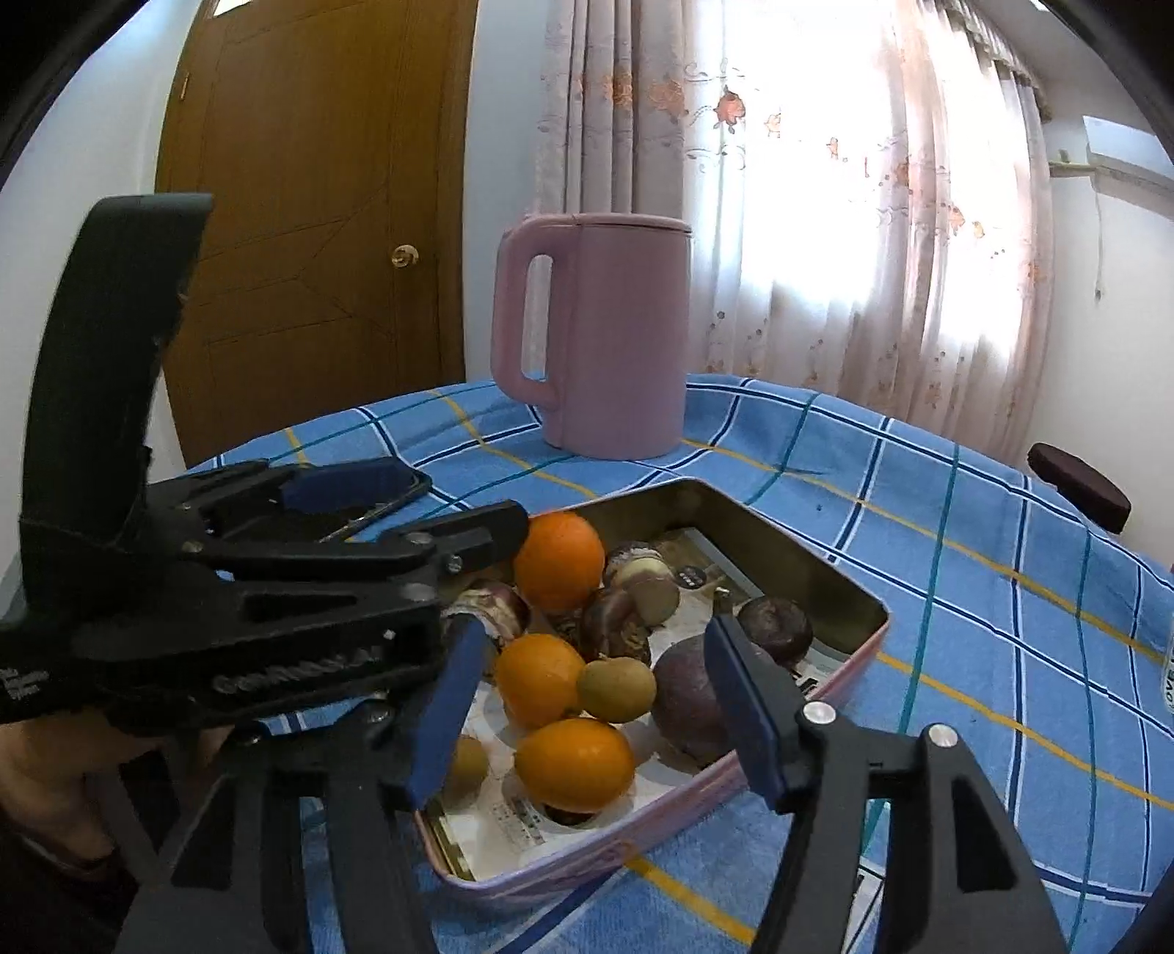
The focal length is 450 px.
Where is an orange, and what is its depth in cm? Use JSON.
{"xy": [560, 560], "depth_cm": 19.1}
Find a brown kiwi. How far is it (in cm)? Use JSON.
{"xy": [617, 688], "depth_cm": 14.2}
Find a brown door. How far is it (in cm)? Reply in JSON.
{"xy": [309, 235], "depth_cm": 72.0}
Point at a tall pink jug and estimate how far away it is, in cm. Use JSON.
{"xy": [602, 338], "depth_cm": 35.4}
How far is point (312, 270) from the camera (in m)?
0.76
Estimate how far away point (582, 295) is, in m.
0.34
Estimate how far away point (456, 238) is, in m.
0.86
